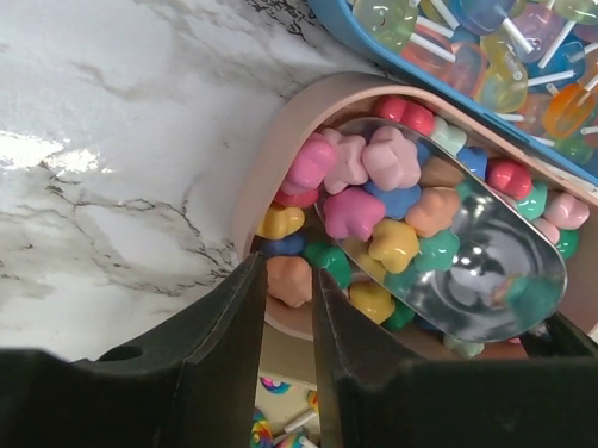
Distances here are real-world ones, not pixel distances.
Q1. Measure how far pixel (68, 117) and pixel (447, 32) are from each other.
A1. 141 millimeters

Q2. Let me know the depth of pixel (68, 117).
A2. 165 millimeters

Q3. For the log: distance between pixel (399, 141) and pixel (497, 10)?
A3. 59 millimeters

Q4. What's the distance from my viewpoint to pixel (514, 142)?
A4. 183 millimeters

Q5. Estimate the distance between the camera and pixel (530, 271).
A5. 181 millimeters

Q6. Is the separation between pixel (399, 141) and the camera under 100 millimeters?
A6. no

